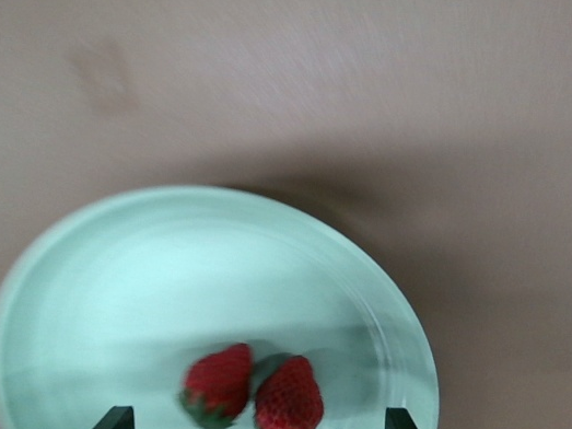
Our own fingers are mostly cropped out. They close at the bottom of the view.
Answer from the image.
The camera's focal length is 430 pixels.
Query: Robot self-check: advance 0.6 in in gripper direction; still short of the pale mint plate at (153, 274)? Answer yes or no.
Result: yes
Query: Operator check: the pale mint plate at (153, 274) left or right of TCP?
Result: left
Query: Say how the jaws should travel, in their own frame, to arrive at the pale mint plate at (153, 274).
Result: 2.0 in to the left / 2.0 in up / 1.2 in forward
